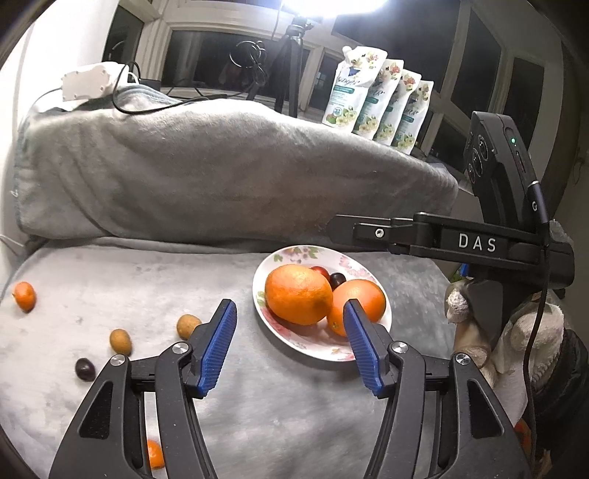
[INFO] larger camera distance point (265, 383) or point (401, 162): point (401, 162)
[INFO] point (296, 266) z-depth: 23cm
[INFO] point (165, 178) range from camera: 23cm
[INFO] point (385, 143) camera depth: 49cm
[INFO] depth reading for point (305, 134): 26cm
